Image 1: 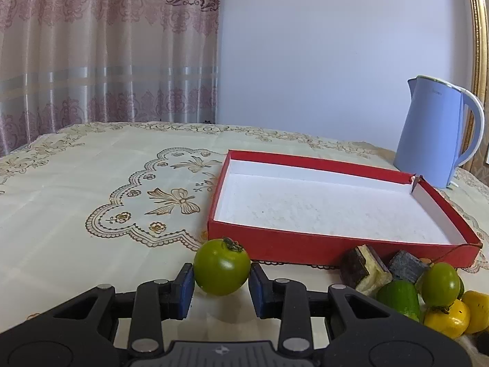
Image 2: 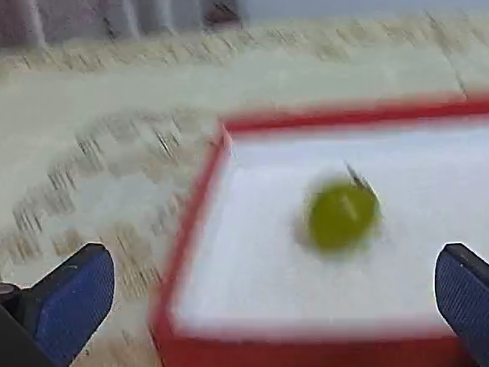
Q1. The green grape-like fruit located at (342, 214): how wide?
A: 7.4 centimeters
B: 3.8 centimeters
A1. B

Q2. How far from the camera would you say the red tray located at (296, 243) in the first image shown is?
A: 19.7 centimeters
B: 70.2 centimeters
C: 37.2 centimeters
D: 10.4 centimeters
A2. A

